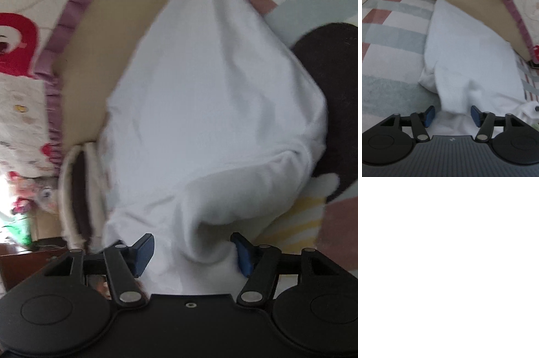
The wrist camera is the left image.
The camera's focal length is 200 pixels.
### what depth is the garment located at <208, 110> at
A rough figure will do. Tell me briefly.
The depth is 213 mm.

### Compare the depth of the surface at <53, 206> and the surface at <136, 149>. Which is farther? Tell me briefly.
The surface at <53, 206>, by depth.

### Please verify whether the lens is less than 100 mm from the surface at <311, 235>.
no

